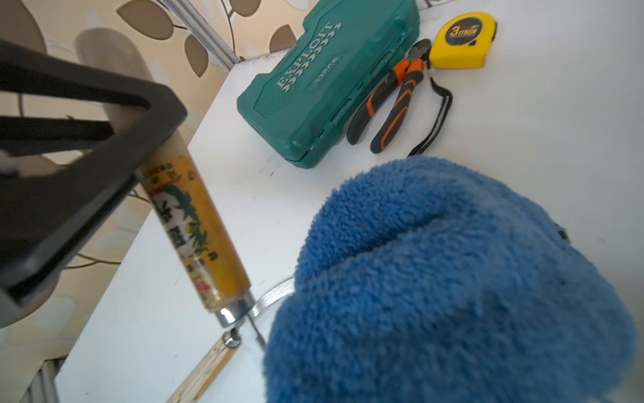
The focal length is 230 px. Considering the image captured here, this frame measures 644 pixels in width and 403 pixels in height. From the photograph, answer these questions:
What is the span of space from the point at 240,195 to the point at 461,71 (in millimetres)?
338

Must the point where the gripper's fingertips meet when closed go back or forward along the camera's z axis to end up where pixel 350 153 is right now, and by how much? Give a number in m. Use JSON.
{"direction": "forward", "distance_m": 0.194}

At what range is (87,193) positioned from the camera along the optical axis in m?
0.07

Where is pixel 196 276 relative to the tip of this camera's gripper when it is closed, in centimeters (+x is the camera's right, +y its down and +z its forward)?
(-5.8, -1.8, 0.3)

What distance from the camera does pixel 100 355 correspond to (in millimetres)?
377

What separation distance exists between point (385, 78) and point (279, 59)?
1.034ft

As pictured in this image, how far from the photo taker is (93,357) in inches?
15.11

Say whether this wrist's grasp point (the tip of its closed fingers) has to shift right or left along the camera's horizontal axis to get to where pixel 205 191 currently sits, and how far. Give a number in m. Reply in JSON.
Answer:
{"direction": "left", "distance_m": 0.058}

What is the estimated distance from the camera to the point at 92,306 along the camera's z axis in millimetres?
497

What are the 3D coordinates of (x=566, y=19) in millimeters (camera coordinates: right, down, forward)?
(241, -167, 227)

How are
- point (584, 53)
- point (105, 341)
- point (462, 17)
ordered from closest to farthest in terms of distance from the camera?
point (584, 53) → point (462, 17) → point (105, 341)

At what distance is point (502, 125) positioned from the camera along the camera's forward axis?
21.4cm

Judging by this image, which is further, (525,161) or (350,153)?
(350,153)

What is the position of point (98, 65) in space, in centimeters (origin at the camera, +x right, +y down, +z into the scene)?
(-9.6, -5.1, 9.5)

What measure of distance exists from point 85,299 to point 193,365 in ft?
1.37

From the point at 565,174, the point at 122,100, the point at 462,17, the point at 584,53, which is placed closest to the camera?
the point at 122,100

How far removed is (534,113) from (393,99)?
5.61 inches

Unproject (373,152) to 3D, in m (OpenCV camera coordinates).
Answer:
(0.053, -0.048, 0.259)

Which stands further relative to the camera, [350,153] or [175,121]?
[350,153]

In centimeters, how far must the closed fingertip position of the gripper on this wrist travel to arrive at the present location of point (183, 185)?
8.5

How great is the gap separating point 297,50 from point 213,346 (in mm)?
390

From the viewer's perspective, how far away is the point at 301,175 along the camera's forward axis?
31.5 cm

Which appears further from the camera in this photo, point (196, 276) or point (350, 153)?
point (350, 153)

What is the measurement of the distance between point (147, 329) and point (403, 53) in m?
0.52

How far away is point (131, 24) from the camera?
47.7 centimetres

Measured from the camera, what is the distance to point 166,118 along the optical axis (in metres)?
0.09

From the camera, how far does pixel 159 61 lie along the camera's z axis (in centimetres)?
52.2
